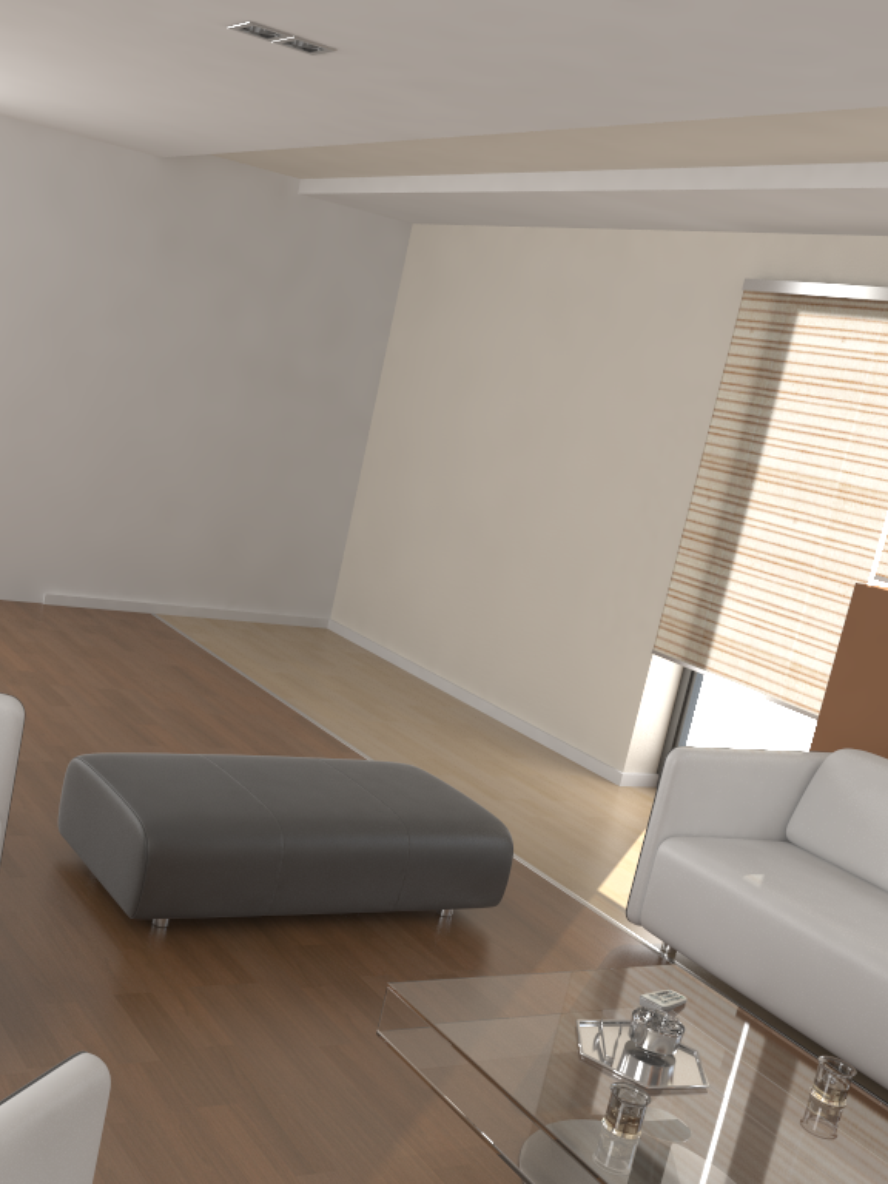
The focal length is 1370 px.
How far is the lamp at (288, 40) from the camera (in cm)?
395.8
